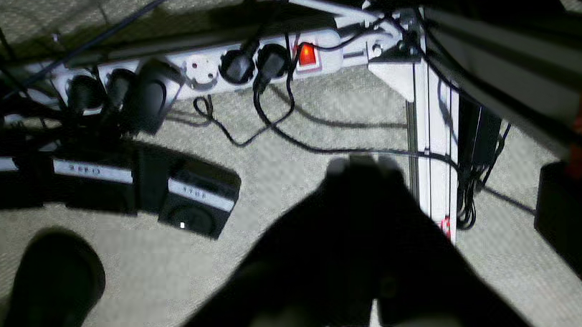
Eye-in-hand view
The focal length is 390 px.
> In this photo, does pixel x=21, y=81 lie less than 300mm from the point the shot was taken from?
no
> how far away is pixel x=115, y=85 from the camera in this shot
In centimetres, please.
47.6cm
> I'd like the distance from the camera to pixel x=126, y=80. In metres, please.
0.473m
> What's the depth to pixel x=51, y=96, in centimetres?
48.6cm
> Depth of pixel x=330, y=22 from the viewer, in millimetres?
429mm
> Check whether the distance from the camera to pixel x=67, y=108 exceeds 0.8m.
no
